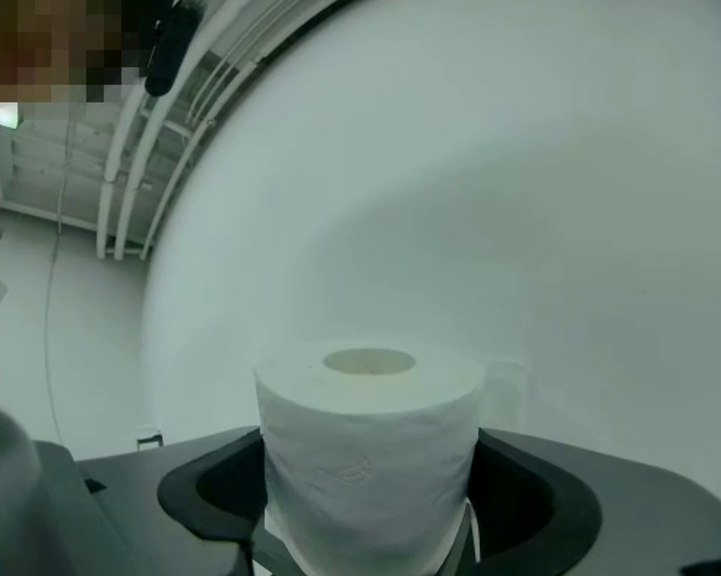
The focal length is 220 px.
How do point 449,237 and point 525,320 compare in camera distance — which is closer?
point 525,320

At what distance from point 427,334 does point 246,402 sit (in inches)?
9.99

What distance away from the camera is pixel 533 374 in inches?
3.90

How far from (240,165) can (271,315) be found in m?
0.429

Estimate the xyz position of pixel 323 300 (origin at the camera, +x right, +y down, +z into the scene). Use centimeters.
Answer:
(-3.4, 1.1, 20.4)

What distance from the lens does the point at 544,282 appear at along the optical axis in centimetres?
10.8

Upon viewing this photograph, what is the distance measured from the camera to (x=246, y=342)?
10.72 inches

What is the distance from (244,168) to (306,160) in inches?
9.76

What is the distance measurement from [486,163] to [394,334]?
14.9 cm

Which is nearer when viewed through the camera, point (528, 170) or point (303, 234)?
point (528, 170)

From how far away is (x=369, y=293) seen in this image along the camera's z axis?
0.581ft

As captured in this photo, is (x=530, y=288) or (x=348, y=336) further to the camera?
(x=348, y=336)

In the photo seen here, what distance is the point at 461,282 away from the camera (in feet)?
0.451

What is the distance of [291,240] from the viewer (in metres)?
0.257

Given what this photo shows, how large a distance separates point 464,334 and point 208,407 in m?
0.435

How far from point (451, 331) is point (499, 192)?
104 mm

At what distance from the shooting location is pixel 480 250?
0.443 ft

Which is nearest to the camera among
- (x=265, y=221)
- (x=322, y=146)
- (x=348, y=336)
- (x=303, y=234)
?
(x=348, y=336)

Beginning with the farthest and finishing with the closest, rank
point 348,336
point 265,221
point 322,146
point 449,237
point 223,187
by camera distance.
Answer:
point 223,187
point 265,221
point 322,146
point 348,336
point 449,237

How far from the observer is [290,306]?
0.232m

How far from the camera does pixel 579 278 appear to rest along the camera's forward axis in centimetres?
9.6

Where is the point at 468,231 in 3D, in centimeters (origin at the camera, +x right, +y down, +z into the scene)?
(7.4, -4.1, 14.2)

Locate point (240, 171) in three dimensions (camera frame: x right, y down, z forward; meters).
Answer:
(-0.271, -0.268, 0.454)
